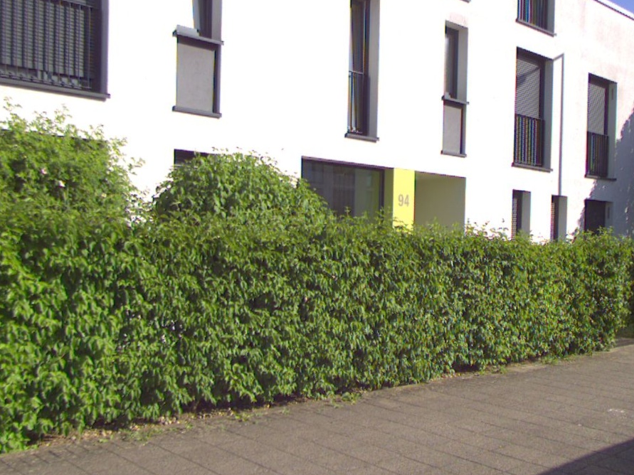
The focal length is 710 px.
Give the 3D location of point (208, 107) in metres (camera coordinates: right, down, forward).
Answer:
(-1.48, -1.70, 9.69)

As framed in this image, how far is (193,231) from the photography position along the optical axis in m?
5.31

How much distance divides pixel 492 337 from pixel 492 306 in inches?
12.9

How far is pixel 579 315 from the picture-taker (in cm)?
912

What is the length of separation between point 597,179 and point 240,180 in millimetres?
12220

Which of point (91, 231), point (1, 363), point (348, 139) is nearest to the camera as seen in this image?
point (1, 363)

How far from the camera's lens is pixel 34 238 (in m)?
4.51

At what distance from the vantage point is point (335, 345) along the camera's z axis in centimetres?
628

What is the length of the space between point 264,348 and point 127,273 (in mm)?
1389

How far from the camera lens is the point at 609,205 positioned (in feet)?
57.4

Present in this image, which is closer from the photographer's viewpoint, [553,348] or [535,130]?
[553,348]

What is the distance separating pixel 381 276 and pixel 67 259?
3005 mm

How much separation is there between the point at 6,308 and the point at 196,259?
140cm

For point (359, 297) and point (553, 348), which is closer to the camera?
point (359, 297)

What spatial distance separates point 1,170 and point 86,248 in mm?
1349

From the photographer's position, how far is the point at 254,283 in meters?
5.67

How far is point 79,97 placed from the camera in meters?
8.42

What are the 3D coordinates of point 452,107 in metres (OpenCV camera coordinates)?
(2.51, -2.34, 13.19)

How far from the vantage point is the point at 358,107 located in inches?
481

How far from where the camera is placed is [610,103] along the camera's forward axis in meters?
17.4

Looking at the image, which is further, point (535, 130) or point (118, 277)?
point (535, 130)

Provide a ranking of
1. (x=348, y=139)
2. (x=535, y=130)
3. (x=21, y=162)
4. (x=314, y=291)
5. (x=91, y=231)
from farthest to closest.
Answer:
(x=535, y=130)
(x=348, y=139)
(x=314, y=291)
(x=21, y=162)
(x=91, y=231)

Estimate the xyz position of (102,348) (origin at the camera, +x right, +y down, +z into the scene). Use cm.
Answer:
(-144, 72, 475)
